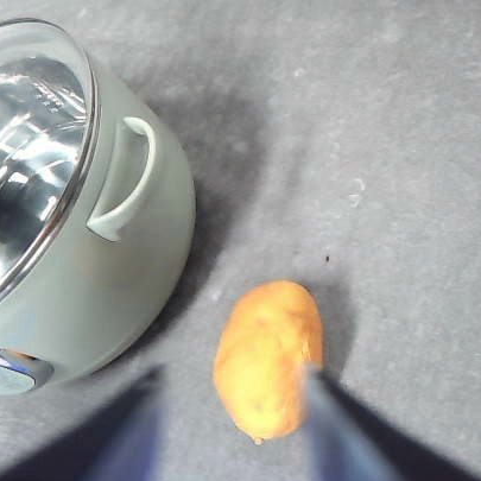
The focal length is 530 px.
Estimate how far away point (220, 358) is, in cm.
31.4
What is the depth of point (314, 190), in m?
0.389
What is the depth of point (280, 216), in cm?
39.4
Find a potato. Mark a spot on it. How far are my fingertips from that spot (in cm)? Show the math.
Where the fingertips would meet: pixel (234, 377), depth ~ 13.4 cm
Potato: pixel (267, 360), depth ~ 29.3 cm
Ahead = object depth - fingertip depth = 29.3 - 13.4 = 15.9 cm
Right of the fingertips ~ 1.8 cm
Down from the fingertips ~ 2.2 cm
Distance = sqrt(ahead**2 + right**2 + down**2) = sqrt(15.9**2 + 1.8**2 + 2.2**2) = 16.2 cm
